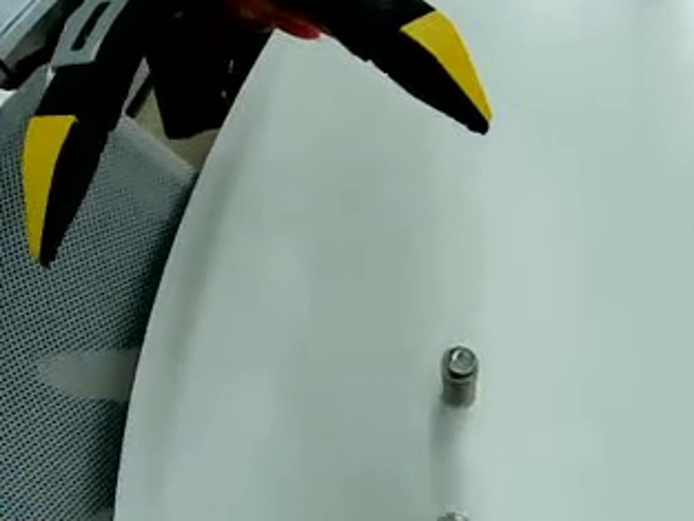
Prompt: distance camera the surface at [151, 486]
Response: The depth is 23.1 cm.

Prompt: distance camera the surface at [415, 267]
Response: The depth is 26.5 cm.

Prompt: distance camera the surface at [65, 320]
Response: The depth is 26.7 cm.

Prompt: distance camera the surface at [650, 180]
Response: The depth is 26.8 cm.

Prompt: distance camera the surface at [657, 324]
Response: The depth is 22.0 cm.

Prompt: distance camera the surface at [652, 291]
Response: The depth is 23.1 cm.

